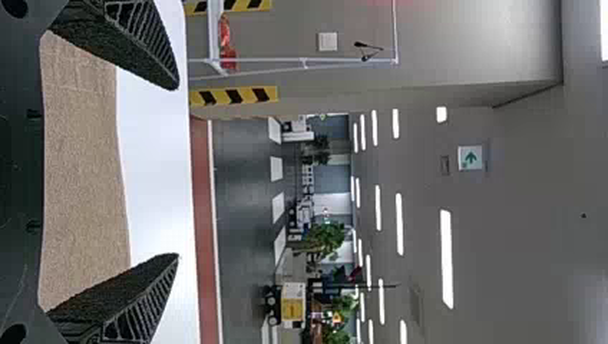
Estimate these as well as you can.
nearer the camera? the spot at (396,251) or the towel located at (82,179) The nearer one is the towel located at (82,179).
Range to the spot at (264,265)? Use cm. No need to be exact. The spot at (264,265) sits about 558 cm away.
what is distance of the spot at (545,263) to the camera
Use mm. Estimated at 2249 mm.
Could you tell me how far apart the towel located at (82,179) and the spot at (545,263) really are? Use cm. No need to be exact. 285 cm
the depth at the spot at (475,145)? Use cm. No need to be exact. The spot at (475,145) sits about 321 cm away.
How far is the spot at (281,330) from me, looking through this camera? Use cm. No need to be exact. Looks like 670 cm.
